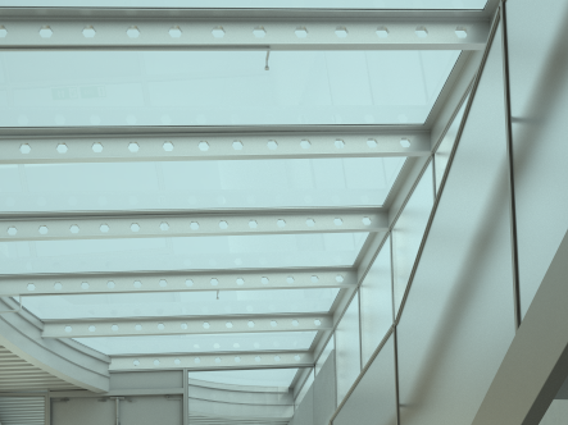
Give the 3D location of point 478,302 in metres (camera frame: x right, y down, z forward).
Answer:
(0.60, 0.26, 3.42)

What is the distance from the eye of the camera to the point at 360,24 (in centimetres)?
880

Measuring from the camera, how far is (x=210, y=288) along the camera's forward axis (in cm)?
1325

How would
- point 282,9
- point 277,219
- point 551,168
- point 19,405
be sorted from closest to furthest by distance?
1. point 551,168
2. point 282,9
3. point 277,219
4. point 19,405

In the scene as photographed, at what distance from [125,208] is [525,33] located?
8608 mm

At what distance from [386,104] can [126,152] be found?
2255 millimetres

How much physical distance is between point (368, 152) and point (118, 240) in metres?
3.27

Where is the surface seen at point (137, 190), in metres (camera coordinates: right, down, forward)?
(-1.40, -0.19, 11.18)

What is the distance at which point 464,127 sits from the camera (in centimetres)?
373

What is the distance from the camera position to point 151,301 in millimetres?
14173

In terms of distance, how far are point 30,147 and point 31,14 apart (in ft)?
6.59

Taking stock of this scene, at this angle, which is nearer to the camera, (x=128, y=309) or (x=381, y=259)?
(x=381, y=259)

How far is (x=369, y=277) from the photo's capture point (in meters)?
12.9

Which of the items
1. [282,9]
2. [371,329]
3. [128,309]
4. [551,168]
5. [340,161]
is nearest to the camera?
[551,168]

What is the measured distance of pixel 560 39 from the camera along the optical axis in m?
2.94

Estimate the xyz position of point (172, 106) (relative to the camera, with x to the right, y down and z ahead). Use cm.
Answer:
(-91, -81, 976)

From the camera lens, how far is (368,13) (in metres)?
8.76

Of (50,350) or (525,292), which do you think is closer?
(525,292)

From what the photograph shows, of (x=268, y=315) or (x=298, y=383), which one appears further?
(x=298, y=383)

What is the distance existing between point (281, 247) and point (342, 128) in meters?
2.76

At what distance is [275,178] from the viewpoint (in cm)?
1118

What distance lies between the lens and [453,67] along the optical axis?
31.4 feet

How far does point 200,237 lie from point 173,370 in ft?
14.7
